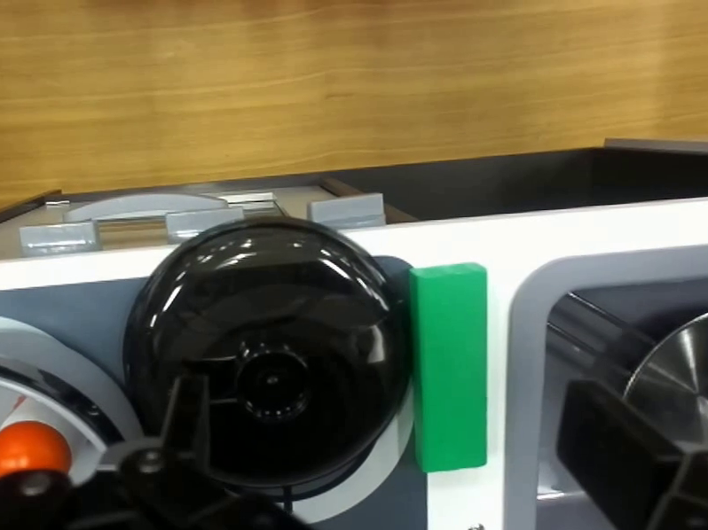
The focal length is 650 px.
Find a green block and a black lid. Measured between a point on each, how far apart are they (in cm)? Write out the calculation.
Green block: at (452, 368), depth ≈ 27.4 cm
Black lid: at (248, 284), depth ≈ 26.1 cm
Gap in the image plane ≈ 9.2 cm
Depth gap = 27.4 - 26.1 = 1.3 cm
Total distance = √(gap in the image plane² + depth gap²) = √(9.2² + 1.3²) = 9.3 cm
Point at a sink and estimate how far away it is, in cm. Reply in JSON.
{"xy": [523, 426], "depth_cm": 29.9}
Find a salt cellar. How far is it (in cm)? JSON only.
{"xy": [29, 447], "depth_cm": 23.4}
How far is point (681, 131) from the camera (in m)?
0.783
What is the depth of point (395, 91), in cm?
74.5
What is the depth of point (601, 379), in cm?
36.3
